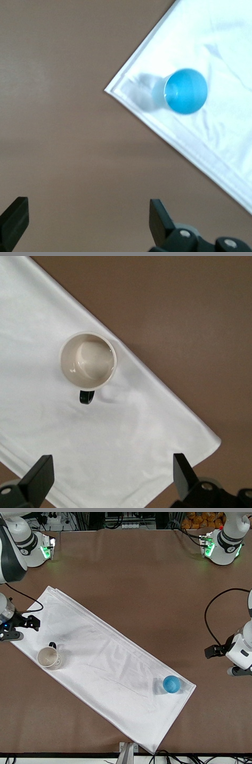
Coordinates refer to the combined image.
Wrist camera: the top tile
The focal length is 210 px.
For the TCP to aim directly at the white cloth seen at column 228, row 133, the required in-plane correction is 11.1 inches to the right and 1.2 inches up.
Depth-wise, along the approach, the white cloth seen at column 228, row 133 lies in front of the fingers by 11.1 inches.
